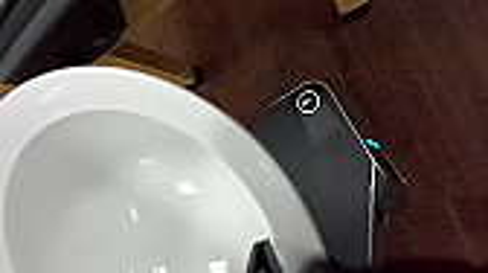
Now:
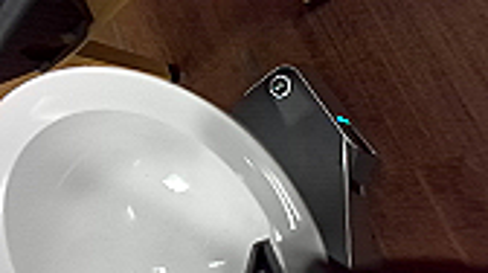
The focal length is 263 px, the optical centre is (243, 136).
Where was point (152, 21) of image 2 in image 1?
[181, 22]
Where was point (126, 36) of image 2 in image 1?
[154, 35]
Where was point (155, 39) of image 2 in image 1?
[183, 40]
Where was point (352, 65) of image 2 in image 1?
[385, 83]
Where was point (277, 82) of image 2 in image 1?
[305, 97]
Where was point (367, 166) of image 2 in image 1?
[395, 195]
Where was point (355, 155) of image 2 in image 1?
[383, 182]
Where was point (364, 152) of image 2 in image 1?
[393, 180]
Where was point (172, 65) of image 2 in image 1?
[196, 67]
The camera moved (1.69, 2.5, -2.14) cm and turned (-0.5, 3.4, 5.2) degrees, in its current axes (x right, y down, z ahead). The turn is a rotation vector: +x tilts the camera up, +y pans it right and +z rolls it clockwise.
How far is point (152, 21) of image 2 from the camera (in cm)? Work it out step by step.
In image 1: (181, 22)
Lens distortion: small
Without the rotation = (181, 22) rotated by (0.5, -3.4, -5.2) degrees = (154, 24)
Disparity in y = 24 - 21 = 3 px, too small to triangulate
Depth ~ 125.2 cm
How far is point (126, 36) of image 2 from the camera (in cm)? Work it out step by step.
In image 1: (154, 35)
Lens distortion: small
Without the rotation = (154, 35) rotated by (0.5, -3.4, -5.2) degrees = (127, 39)
Disparity in y = 39 - 36 = 3 px, too small to triangulate
Depth ~ 135.0 cm
